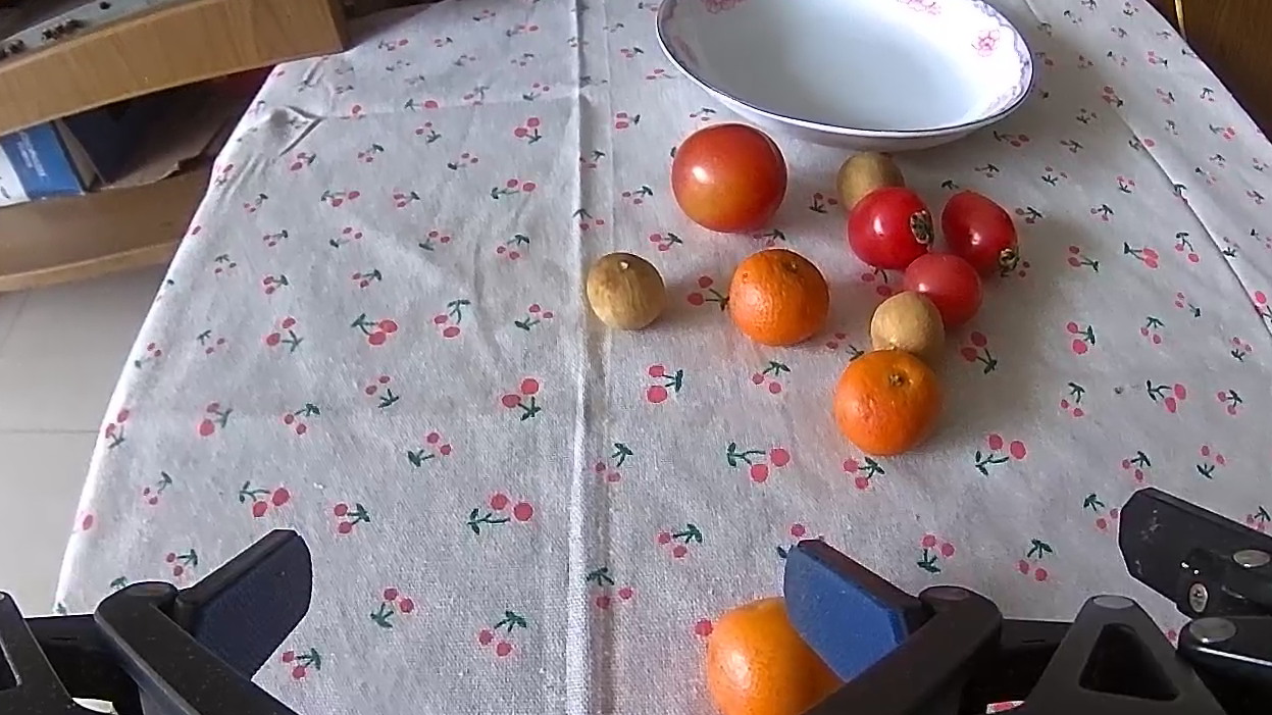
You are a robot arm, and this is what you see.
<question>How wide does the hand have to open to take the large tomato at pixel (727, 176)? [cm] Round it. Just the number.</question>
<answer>4</answer>
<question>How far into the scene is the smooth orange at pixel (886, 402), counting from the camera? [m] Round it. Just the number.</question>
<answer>0.21</answer>
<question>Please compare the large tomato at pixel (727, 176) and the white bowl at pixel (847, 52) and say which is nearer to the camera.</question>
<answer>large tomato</answer>
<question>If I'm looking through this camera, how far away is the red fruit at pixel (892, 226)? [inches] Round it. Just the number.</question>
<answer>10</answer>
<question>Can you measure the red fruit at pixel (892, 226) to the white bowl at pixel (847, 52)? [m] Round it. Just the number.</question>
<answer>0.16</answer>
